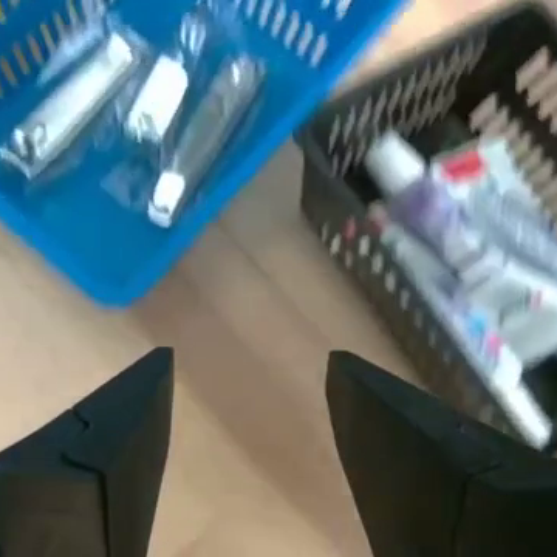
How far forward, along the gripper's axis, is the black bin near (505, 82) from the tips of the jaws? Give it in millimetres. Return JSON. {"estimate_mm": 111}
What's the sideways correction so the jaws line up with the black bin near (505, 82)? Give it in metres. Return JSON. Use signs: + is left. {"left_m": -0.101}
